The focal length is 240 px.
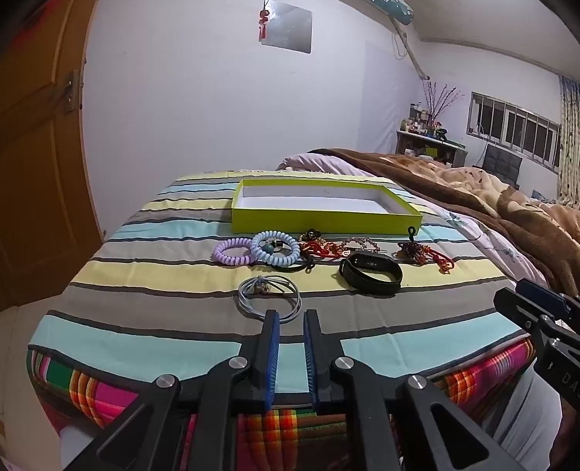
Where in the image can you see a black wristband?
[371,273]

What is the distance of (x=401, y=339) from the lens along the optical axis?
16.3cm

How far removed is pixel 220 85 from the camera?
1160 millimetres

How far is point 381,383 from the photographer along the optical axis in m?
0.06

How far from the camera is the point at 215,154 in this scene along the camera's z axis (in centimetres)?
134.5

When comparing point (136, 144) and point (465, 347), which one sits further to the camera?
point (136, 144)

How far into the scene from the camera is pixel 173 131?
3.742ft

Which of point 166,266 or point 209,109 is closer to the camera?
point 166,266

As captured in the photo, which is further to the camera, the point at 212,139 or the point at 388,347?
the point at 212,139

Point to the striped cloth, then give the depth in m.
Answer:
(181, 332), 0.160 m

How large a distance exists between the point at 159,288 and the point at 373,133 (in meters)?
2.33

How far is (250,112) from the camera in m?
1.35

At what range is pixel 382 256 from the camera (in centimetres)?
24.8

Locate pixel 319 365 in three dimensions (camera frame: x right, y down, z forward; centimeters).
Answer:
(1.0, 4.6, 7.5)

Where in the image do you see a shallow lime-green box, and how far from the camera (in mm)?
(324, 219), 308 mm

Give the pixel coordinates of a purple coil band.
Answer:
(230, 252)

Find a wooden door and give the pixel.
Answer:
[30, 159]

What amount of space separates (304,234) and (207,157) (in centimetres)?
123.5

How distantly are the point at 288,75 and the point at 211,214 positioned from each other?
146.5cm

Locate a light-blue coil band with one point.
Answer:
(275, 251)

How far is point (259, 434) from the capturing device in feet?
0.33

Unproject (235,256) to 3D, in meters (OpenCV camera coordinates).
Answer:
(-0.062, 0.023, 0.263)

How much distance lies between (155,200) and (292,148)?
4.520 feet
